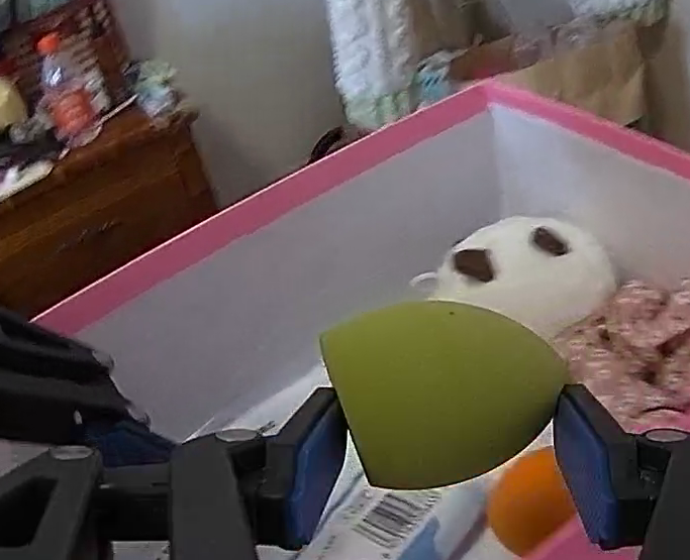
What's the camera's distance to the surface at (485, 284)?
31.9 cm
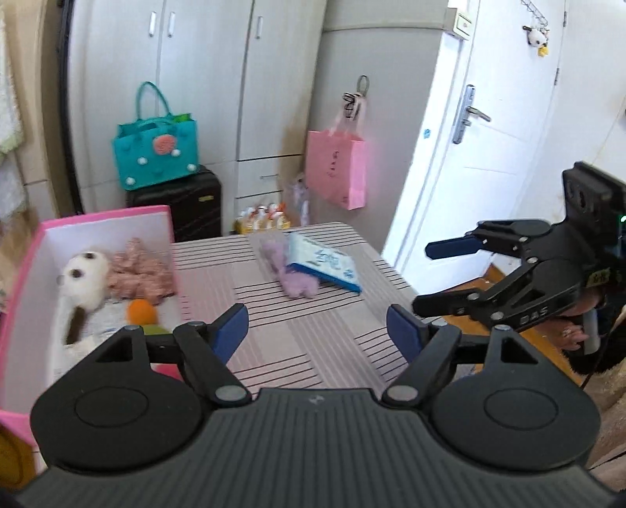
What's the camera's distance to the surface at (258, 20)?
89.8 cm
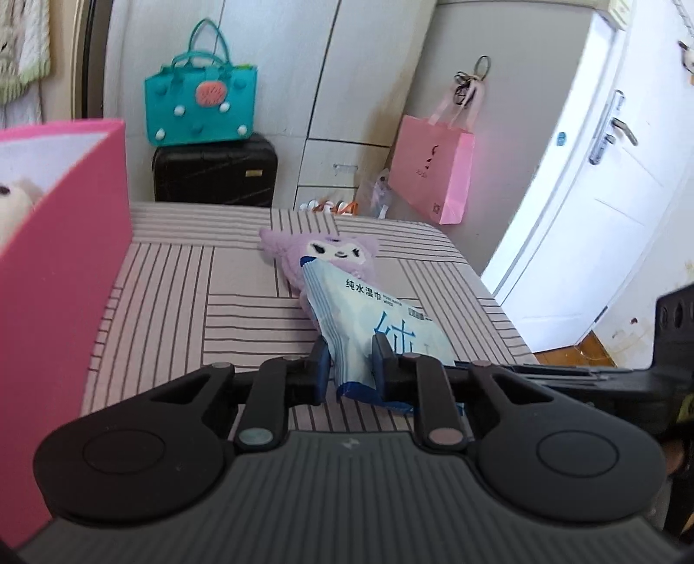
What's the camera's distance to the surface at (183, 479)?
4.2 cm
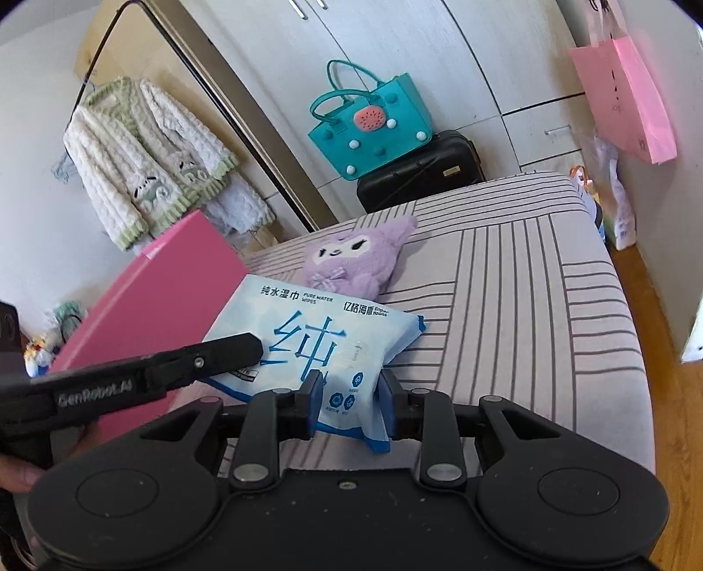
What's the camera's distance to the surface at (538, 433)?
6.9 cm
